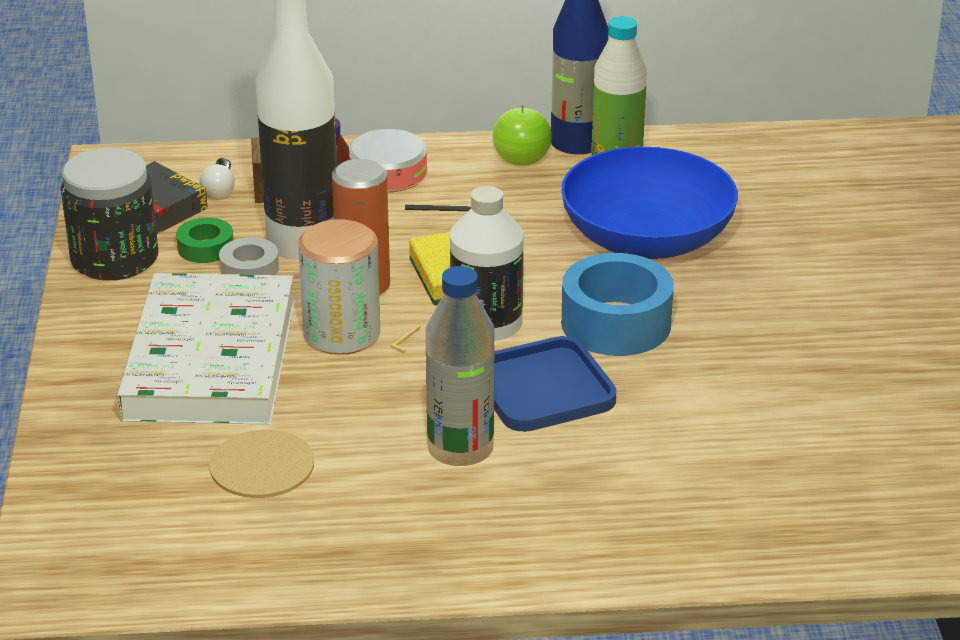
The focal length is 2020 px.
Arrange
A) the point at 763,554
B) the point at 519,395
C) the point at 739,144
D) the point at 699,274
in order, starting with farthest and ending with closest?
the point at 739,144 > the point at 699,274 > the point at 519,395 > the point at 763,554

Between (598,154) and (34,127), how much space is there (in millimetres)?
1870

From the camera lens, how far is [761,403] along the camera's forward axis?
1.855 meters

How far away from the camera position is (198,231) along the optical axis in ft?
6.816

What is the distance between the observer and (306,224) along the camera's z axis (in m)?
2.030

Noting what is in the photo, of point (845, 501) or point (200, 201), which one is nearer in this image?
point (845, 501)

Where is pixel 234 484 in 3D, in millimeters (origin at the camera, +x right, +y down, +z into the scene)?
(-213, 143, 1752)

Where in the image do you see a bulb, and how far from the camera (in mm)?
(218, 179), 2127 mm

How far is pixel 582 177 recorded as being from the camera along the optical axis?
83.21 inches

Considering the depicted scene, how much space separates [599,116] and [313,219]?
1.115 feet

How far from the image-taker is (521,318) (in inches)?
76.87

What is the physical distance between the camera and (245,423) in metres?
1.828

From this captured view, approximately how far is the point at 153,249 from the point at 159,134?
1.953ft

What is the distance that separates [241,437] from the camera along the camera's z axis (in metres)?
1.806

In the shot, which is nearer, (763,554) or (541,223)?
(763,554)

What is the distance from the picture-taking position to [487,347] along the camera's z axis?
1721mm

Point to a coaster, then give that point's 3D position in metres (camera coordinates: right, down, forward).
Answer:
[261, 463], at (-0.192, 0.126, 1.776)

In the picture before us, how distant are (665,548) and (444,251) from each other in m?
0.462

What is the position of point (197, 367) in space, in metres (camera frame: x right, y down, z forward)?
(-0.259, 0.043, 1.849)
